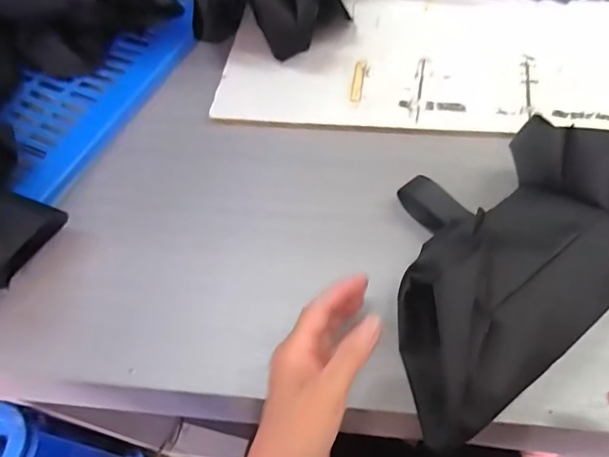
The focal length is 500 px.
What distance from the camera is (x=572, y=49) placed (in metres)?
0.537

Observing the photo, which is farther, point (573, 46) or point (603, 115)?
point (573, 46)

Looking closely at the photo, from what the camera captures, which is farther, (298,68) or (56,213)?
(298,68)

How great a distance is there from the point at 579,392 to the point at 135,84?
0.535 m

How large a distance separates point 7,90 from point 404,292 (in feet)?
1.691

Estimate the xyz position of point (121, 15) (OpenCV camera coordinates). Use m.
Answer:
(-0.199, -0.235, 0.610)

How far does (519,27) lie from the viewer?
0.567 meters

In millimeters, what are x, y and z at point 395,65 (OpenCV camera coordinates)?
(103, -180, 562)

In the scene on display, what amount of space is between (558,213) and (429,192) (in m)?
0.115

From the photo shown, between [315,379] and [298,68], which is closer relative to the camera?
[315,379]

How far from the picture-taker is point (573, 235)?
0.356 m

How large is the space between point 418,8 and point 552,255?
15.14 inches

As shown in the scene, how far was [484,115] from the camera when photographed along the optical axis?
0.510m

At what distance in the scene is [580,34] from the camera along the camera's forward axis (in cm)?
54.8

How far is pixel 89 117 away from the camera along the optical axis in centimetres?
55.7

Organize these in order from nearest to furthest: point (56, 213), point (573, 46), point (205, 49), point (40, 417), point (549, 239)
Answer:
point (549, 239)
point (56, 213)
point (573, 46)
point (205, 49)
point (40, 417)

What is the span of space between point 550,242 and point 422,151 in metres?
0.165

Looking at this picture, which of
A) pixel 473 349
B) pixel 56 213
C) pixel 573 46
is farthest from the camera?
pixel 573 46

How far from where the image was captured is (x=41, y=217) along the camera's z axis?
1.534 ft

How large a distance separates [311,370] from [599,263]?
22.6 cm

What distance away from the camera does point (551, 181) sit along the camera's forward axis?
0.391 metres

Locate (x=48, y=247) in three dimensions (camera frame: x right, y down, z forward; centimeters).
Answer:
(-22.9, 1.9, 48.9)

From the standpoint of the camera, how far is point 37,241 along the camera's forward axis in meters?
0.473
